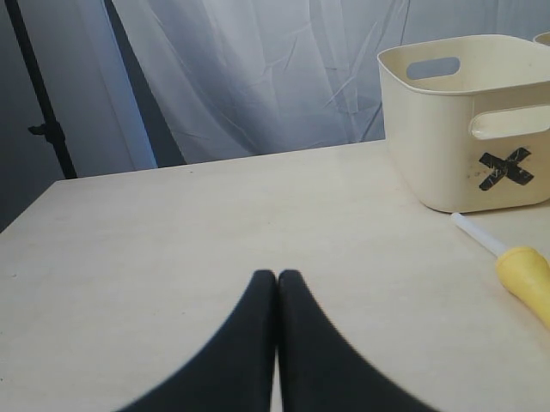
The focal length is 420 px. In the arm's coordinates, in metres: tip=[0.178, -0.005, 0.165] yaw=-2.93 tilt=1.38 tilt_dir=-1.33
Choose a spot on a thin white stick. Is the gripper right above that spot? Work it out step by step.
Thin white stick: at (495, 246)
Going straight down, the gripper lands: below the picture
Error right in the picture ≈ 0.189 m
Error up in the picture ≈ 0.237 m
Picture right, in the arm's axes = (cos(yaw), sin(yaw)) = (cos(-2.93), sin(-2.93)) = (-0.978, -0.210)
Picture up, in the arm's axes = (-sin(yaw), cos(yaw)) = (0.210, -0.978)
Move = error right · picture right + error up · picture up = 0.189 · (-0.978, -0.210) + 0.237 · (0.210, -0.978) = (-0.135, -0.271) m
Target = tip + move = (0.178, -0.005) + (-0.135, -0.271) = (0.043, -0.276) m
Distance to move = √((-0.135)² + (-0.271)²) = 0.303 m
Lined up (within 0.02 m)? 0.303 ≥ 0.02, so no
